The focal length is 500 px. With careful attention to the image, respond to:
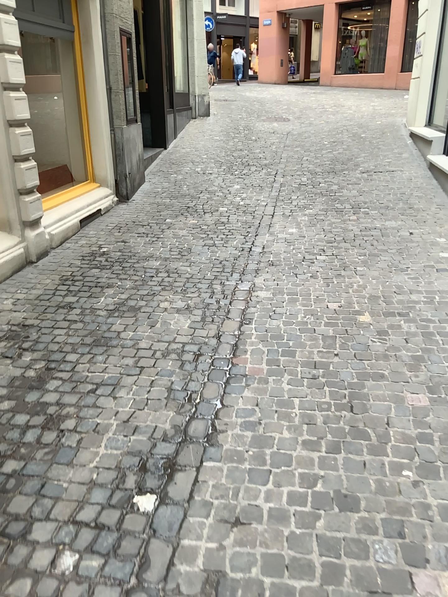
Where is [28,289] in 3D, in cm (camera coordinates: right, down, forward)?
(-156, -2, 398)

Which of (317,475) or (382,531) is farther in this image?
(317,475)

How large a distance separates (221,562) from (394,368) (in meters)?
1.57

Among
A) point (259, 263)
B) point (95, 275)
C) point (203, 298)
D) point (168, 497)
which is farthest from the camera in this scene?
point (259, 263)

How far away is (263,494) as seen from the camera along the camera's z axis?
78.6 inches

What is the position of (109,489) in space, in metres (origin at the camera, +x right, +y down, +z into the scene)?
(-0.46, 0.81, 2.04)

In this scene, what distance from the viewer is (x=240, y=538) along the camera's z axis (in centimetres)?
181

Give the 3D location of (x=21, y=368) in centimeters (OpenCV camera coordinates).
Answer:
(-118, 45, 291)

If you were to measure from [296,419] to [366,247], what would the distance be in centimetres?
281

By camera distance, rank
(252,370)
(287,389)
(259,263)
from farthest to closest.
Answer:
1. (259,263)
2. (252,370)
3. (287,389)

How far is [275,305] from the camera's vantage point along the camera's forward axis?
370cm

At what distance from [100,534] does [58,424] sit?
0.73m

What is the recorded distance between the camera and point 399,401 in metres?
2.55

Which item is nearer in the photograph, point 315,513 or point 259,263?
point 315,513

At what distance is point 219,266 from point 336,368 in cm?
186

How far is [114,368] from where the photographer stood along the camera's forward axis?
9.53 ft

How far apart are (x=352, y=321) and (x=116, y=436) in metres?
1.82

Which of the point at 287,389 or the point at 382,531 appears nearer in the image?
the point at 382,531

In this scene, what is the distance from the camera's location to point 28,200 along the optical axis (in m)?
4.44

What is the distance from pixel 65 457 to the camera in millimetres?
2211

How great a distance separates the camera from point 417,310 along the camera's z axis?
3.54m

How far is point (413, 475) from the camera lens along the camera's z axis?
2.06 m

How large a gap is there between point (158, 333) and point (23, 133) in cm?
231
